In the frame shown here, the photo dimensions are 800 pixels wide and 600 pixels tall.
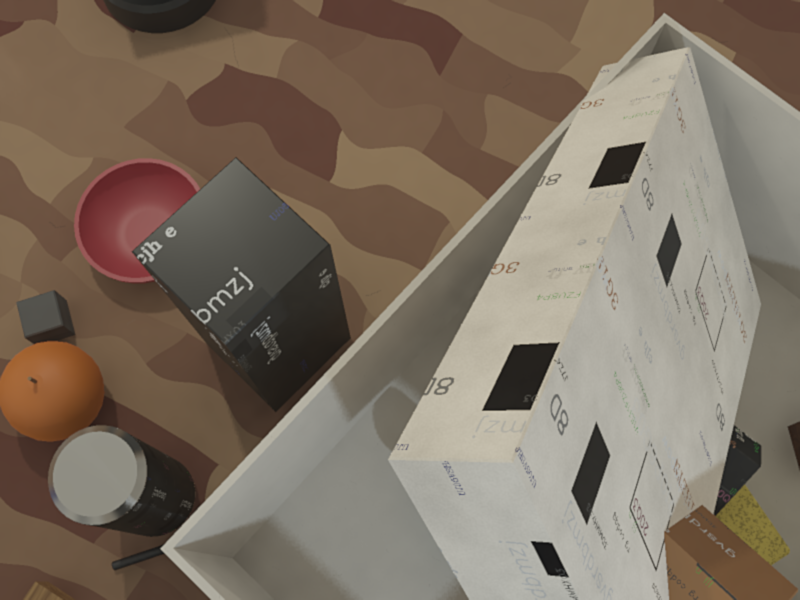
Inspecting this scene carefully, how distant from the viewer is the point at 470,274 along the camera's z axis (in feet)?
2.001

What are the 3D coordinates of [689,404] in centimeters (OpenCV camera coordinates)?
(14.7, 5.3, 49.0)

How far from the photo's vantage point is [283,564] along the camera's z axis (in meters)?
0.627

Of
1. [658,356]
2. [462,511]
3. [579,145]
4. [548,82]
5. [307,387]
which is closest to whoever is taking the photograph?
[462,511]

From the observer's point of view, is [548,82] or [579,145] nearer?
[579,145]

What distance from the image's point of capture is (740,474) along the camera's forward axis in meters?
0.553

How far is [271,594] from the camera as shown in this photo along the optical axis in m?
0.622

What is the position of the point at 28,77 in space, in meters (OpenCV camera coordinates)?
(-0.283, -0.169, 0.733)

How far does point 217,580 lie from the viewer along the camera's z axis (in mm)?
495

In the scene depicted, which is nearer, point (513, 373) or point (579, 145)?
point (513, 373)

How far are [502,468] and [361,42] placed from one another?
486 millimetres

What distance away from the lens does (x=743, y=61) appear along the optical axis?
0.734 metres

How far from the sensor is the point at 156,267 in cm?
48.5

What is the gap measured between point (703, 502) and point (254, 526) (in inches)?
10.94

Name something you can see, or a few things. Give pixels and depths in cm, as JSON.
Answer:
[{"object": "block", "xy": [45, 318], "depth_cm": 65.1}, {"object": "can", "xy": [120, 483], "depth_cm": 51.3}]

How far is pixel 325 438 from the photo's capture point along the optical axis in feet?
1.966

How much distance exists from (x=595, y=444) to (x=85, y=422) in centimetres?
37.0

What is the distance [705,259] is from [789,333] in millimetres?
178
